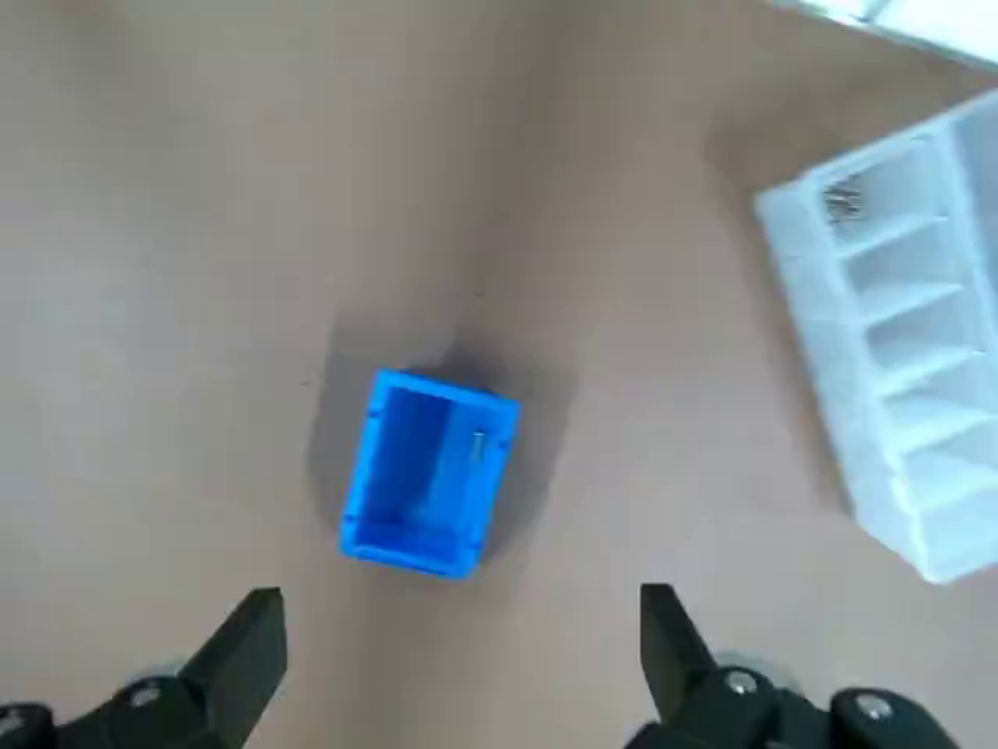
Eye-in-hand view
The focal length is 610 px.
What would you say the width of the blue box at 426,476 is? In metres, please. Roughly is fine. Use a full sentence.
To fit around the blue box at 426,476, the fingers should spread 0.12 m.
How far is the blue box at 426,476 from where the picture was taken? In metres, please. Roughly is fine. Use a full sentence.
The distance between the lens and the blue box at 426,476 is 0.55 m.
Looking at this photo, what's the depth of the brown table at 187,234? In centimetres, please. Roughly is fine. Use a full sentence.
The distance from the camera to the brown table at 187,234 is 51 cm.
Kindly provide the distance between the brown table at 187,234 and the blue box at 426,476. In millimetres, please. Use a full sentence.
The direct distance between the brown table at 187,234 and the blue box at 426,476 works out to 295 mm.
